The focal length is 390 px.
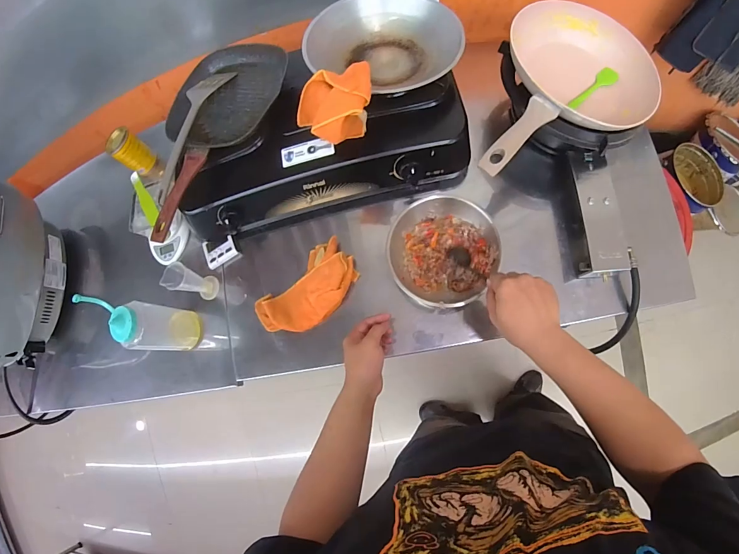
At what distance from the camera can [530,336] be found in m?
0.45

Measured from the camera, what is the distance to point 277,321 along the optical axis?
0.73m

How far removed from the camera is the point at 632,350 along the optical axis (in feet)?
4.70

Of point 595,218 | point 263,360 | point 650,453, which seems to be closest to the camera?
point 650,453

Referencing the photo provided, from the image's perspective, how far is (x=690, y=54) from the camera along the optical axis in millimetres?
696

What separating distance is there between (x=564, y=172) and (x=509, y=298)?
454 mm

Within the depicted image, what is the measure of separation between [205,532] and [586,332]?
233.0 cm

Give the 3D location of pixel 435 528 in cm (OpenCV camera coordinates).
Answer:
(5.2, 22.7, 29.7)

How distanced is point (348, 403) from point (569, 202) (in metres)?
0.61

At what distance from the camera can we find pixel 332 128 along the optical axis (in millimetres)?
553

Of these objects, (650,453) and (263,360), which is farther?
(263,360)

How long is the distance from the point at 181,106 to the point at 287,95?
220mm

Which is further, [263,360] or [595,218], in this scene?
[263,360]

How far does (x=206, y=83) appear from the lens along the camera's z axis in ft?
2.25

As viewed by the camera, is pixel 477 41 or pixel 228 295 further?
pixel 477 41

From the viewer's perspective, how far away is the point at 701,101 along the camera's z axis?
1089mm

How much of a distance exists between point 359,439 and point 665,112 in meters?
1.88

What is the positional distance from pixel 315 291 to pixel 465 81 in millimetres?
661

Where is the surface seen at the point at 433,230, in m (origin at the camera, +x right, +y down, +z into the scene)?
(0.116, -0.086, 0.708)

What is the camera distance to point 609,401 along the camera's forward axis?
1.209 feet

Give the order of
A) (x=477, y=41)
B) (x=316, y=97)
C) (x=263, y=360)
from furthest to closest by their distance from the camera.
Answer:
1. (x=477, y=41)
2. (x=263, y=360)
3. (x=316, y=97)

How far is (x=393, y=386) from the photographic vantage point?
4.885 feet

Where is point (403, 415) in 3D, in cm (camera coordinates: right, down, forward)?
(12.7, 56.0, 150.6)
